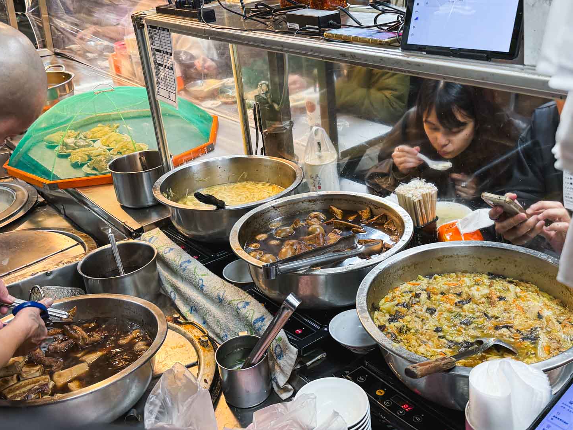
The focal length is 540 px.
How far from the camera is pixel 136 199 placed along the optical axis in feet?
8.81

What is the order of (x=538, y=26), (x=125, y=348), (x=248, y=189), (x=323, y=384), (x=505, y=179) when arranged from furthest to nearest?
(x=248, y=189) > (x=505, y=179) > (x=125, y=348) > (x=323, y=384) > (x=538, y=26)

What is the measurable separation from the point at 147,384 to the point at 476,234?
1.13m

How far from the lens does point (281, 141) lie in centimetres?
261

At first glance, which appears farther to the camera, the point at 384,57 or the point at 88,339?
the point at 88,339

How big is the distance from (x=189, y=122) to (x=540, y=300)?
2.13m

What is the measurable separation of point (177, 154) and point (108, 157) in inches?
22.7

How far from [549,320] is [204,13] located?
1586mm

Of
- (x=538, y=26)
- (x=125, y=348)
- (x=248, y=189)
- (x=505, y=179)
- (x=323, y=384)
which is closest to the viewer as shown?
(x=538, y=26)

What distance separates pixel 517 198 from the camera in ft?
6.34

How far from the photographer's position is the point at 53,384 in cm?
156

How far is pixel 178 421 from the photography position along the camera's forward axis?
4.22 feet

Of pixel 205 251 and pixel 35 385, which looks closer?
pixel 35 385

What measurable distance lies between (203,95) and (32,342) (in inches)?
76.6

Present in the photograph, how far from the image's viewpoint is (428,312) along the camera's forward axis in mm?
1502

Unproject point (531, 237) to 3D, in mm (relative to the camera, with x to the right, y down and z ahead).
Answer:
(751, 69, 1678)

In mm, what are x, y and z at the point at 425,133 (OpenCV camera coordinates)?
(576, -337, 2260)

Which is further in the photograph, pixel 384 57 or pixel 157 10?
pixel 157 10

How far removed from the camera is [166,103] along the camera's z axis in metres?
2.74

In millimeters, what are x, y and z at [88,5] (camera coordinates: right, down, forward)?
(-1702, -1801, 4607)

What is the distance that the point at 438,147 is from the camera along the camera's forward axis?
222 cm

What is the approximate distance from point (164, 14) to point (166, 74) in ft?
0.82

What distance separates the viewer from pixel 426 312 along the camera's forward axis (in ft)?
4.92
